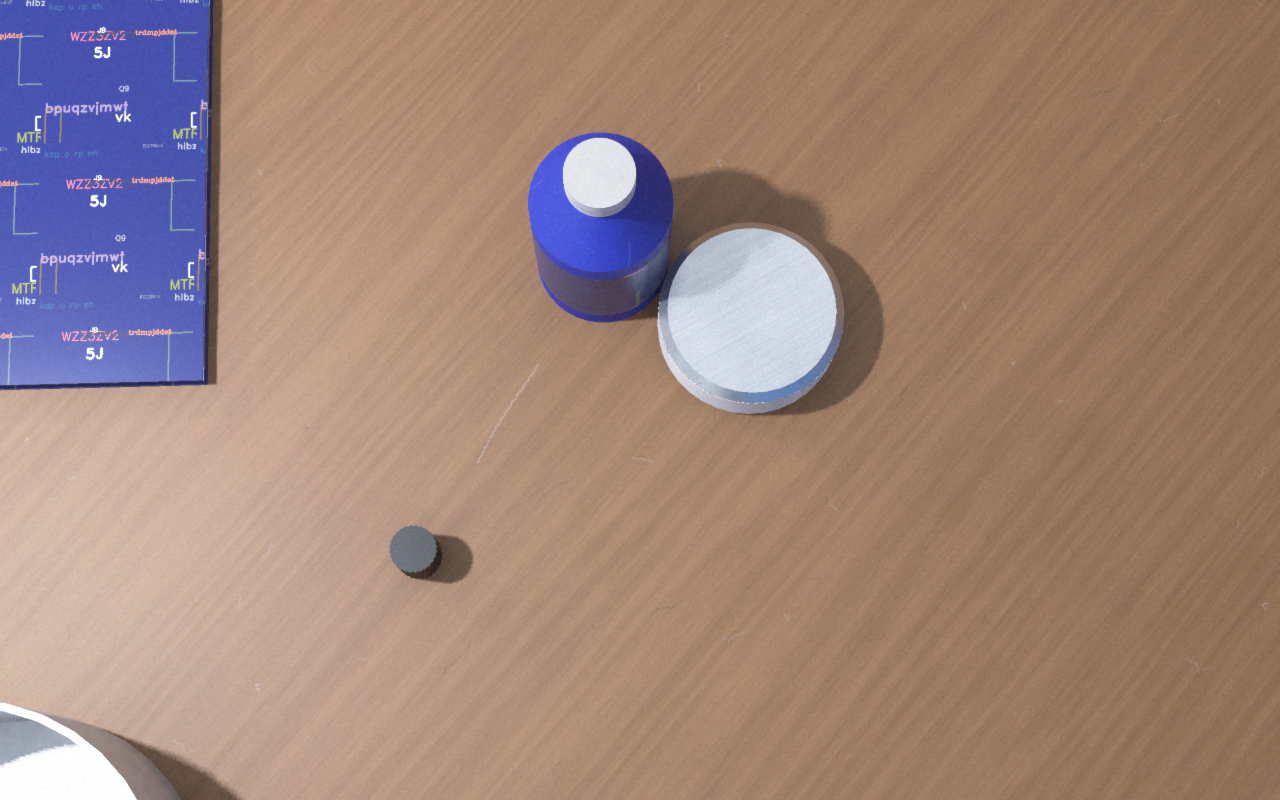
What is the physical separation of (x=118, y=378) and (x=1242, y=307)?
1.736 ft

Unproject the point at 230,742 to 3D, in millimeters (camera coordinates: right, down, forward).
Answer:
(-186, 155, 903)

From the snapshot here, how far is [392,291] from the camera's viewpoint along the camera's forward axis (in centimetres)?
94.3

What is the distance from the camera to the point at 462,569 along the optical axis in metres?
0.918

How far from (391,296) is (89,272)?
141 mm

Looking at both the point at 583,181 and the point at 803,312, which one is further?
the point at 803,312

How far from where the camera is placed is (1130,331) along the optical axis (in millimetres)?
942

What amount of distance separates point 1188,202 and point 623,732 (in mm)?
369

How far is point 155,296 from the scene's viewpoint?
36.62 inches

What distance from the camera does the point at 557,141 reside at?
3.143 feet

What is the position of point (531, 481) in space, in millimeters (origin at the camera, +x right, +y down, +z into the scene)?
(-50, 38, 926)

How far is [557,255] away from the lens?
849mm

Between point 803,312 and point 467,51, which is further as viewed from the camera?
point 467,51

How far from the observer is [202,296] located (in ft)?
3.052

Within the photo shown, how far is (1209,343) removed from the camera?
0.941 metres

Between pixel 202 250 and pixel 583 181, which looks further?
pixel 202 250

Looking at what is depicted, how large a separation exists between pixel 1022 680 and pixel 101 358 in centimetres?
45.0
